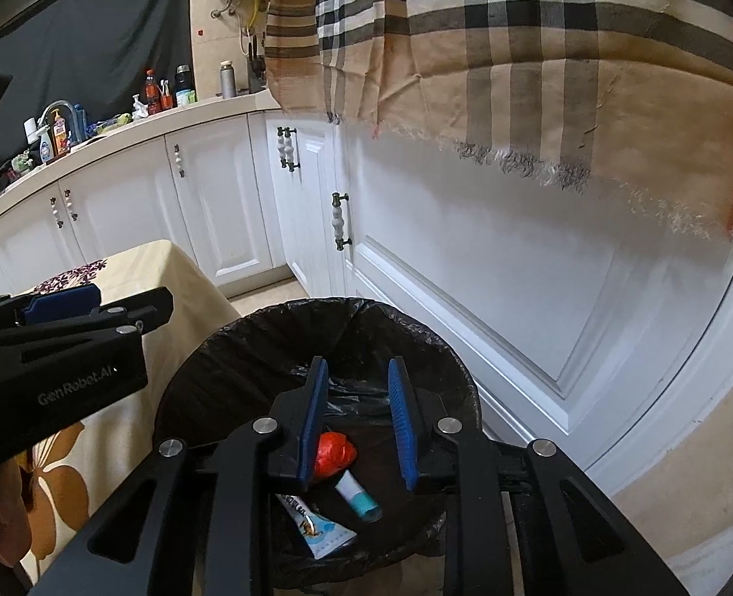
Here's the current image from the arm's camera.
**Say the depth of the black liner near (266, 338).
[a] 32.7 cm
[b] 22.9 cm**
[a]

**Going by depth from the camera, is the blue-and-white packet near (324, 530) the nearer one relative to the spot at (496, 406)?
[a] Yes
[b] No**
[a]

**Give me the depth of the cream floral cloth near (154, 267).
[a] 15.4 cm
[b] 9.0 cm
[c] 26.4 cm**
[c]

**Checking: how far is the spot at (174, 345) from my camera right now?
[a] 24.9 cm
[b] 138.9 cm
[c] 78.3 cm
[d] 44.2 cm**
[a]

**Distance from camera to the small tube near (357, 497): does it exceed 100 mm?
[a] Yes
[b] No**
[a]

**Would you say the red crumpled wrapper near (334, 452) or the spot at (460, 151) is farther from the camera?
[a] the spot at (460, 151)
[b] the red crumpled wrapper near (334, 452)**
[b]

